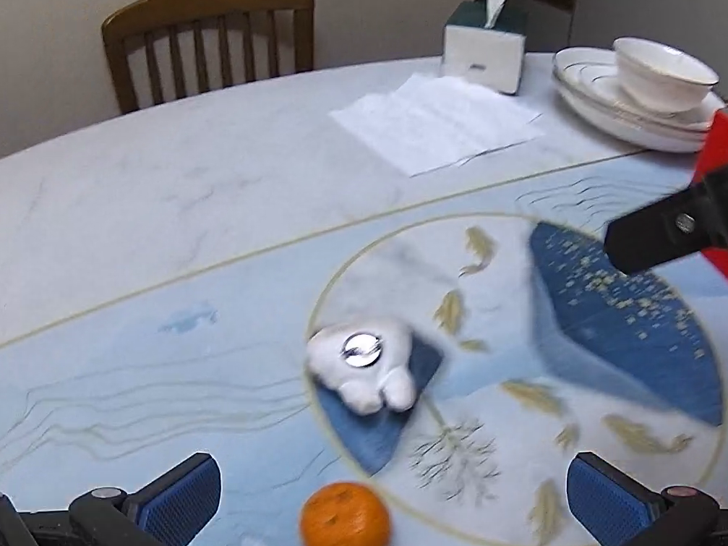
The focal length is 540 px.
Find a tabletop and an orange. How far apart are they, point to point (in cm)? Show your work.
Tabletop: at (110, 251), depth ≈ 34.1 cm
Orange: at (343, 527), depth ≈ 19.0 cm
Gap across the image ≈ 22.1 cm
Depth gap = 34.1 − 19.0 = 15.1 cm
Straight-line distance = √(gap across the image² + depth gap²) = √(22.1² + 15.1²) = 26.8 cm
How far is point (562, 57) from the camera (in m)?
0.513
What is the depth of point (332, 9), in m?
1.087
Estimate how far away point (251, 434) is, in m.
0.250
